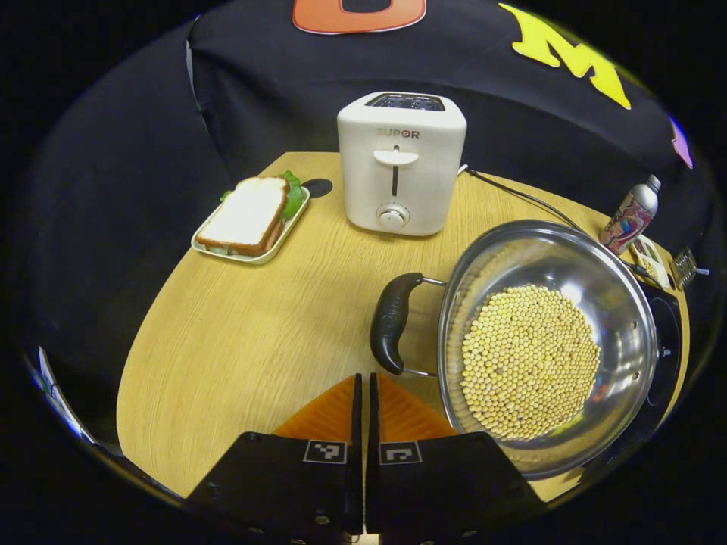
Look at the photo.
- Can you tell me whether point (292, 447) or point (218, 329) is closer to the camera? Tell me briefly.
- I'd say point (292, 447).
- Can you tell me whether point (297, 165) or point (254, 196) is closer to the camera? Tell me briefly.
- I'd say point (254, 196).
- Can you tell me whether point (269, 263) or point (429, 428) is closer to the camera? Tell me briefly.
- I'd say point (429, 428).
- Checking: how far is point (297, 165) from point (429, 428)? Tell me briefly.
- About 18.2 inches, straight-line.
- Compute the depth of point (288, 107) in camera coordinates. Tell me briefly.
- Roughly 15.7 inches.
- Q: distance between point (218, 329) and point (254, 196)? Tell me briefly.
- It's about 7.4 inches.
